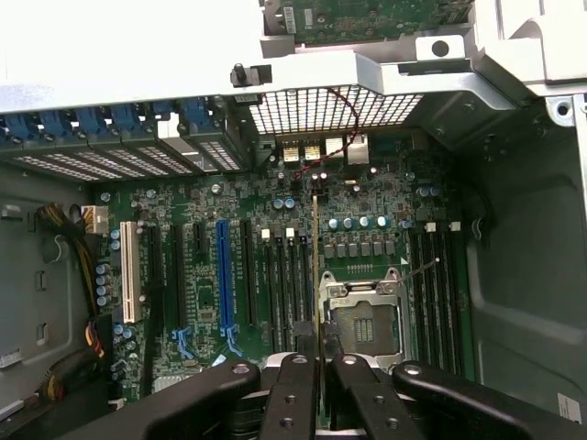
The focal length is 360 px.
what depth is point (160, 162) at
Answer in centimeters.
Around 27.1 centimeters.

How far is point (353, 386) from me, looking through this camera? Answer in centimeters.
I'd say 9.0 centimeters.

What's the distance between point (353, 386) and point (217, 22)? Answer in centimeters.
Roughly 35.4 centimeters in a straight line.

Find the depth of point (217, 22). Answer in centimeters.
34.2 centimeters or so.

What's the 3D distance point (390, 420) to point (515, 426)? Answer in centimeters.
Approximately 2.7 centimeters.

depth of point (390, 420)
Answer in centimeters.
Around 7.6 centimeters.

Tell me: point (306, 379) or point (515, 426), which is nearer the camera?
Point (515, 426), by the look of it.

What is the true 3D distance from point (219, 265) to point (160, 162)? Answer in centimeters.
I'd say 9.9 centimeters.

